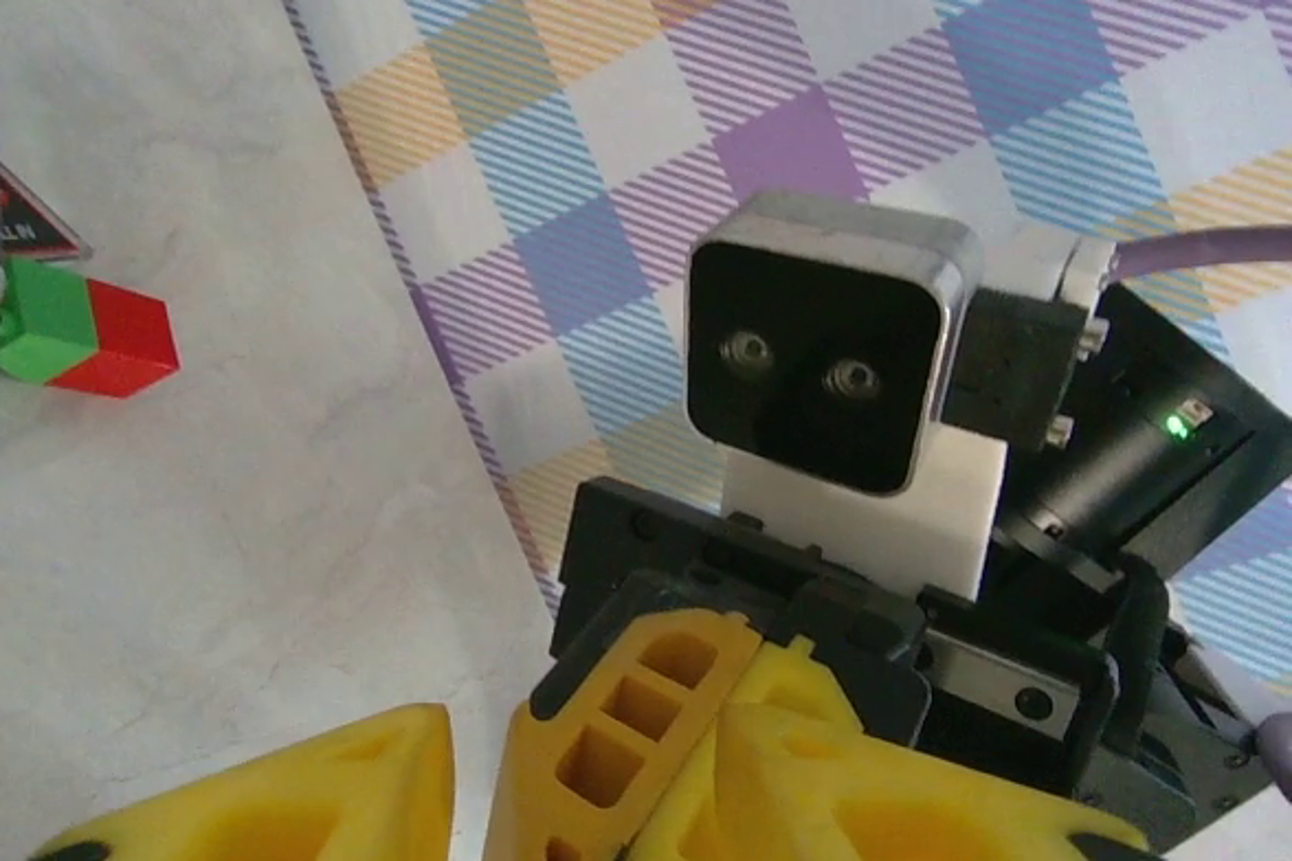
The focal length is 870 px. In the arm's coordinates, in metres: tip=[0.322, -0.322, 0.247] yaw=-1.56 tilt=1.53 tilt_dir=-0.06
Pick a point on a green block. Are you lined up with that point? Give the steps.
Green block: at (45, 323)
Where the gripper would land if it went straight down: left of the picture
Gap right in the picture ≈ -0.051 m, after correcting for the viewing angle (in raw pixels, the point is right of the landing spot)
Gap up in the picture ≈ 0.211 m
Picture right, in the arm's axes = (cos(yaw), sin(yaw)) = (cos(-1.56), sin(-1.56)) = (0.011, -1.000)
Picture up, in the arm's axes = (-sin(yaw), cos(yaw)) = (1.000, 0.011)
Move = gap right × picture right + gap up × picture up = -0.051 × (0.011, -1.000) + 0.211 × (1.000, 0.011) = (0.210, 0.053) m
Target = tip + move = (0.322, -0.322) + (0.210, 0.053) = (0.532, -0.269) m
Length of the move = √(0.210² + 0.053²) = 0.217 m
Lined up (within 0.02 m)? 0.217 ≥ 0.02, so no
